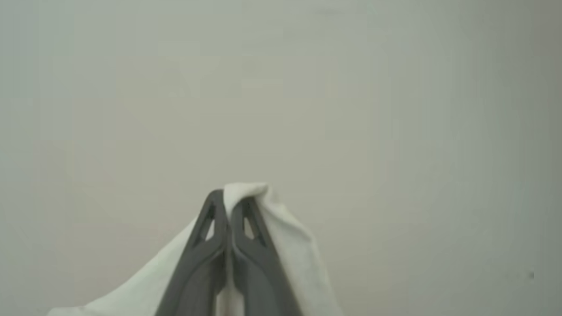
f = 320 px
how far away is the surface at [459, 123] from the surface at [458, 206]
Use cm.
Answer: 8.7
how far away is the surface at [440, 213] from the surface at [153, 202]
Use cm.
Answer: 31.8
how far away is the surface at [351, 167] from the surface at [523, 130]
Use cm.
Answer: 17.3
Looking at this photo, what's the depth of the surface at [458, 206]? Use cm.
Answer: 35.7
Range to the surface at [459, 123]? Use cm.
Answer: 36.0
